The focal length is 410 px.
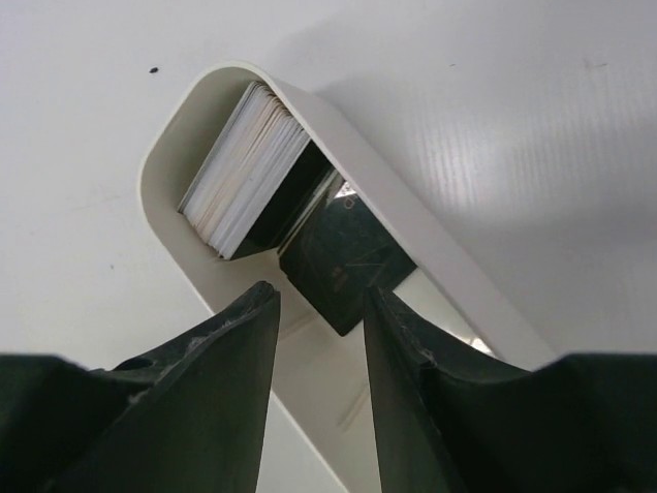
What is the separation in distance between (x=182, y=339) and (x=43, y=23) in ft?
1.286

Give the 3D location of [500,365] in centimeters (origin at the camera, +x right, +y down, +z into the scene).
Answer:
(3.1, 2.2, 7.4)

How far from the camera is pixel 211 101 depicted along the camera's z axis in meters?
0.196

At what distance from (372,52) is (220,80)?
9.6 centimetres

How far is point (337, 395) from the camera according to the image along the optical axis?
0.715 feet

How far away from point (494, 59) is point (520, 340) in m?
0.143

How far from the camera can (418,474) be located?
2.90 inches

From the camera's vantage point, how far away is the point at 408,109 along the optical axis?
229mm

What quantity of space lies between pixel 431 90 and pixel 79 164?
0.987 feet

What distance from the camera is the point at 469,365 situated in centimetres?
7.3

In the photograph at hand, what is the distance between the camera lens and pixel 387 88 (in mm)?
232

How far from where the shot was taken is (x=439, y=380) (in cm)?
6.1

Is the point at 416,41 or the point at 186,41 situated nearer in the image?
the point at 416,41

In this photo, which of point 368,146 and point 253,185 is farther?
point 368,146

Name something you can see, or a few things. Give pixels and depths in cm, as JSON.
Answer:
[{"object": "credit cards", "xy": [252, 168], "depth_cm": 20.7}, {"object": "long white oval plastic tray", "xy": [157, 195], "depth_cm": 21.5}]

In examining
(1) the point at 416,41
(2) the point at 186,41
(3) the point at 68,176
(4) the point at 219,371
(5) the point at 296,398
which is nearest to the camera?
(4) the point at 219,371

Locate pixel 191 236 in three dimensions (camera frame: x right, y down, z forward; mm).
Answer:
(-75, -6, 223)

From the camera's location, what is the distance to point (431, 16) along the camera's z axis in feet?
0.719
